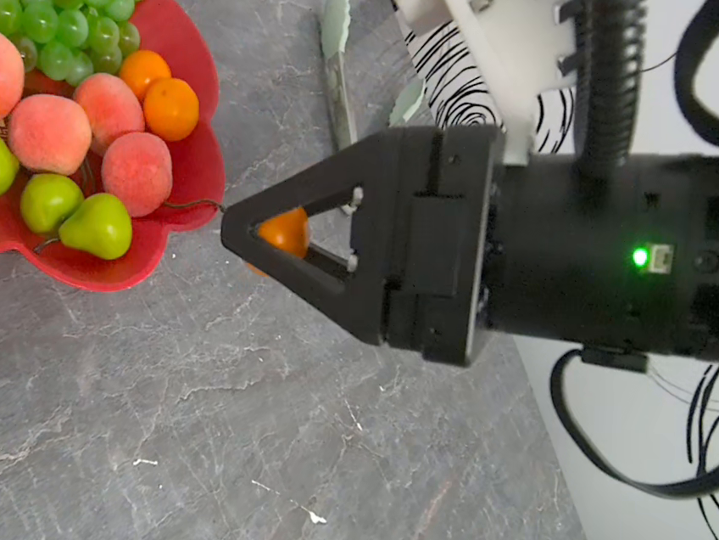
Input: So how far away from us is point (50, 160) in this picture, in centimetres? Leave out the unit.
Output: 26
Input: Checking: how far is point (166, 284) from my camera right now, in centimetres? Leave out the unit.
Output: 33
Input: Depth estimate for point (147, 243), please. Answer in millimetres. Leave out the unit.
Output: 271
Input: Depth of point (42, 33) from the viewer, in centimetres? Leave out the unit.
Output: 27
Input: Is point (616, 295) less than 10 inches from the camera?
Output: yep
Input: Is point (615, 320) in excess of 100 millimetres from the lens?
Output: yep
